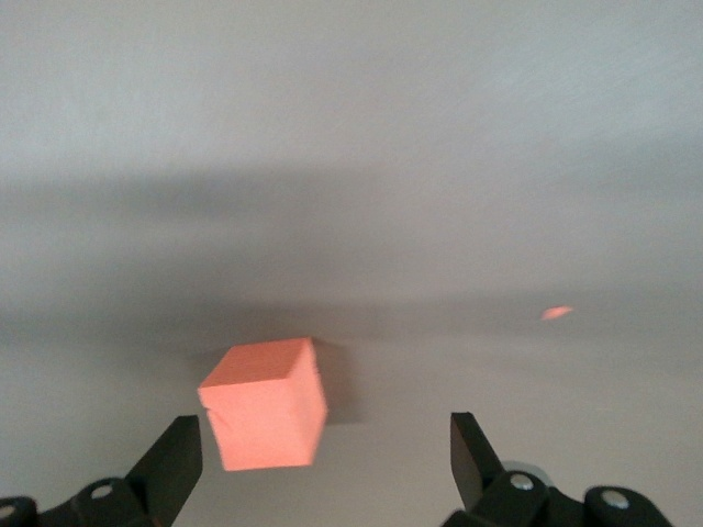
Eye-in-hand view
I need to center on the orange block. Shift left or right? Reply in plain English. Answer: Easy: left.
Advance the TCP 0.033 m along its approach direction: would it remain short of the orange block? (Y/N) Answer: Y.
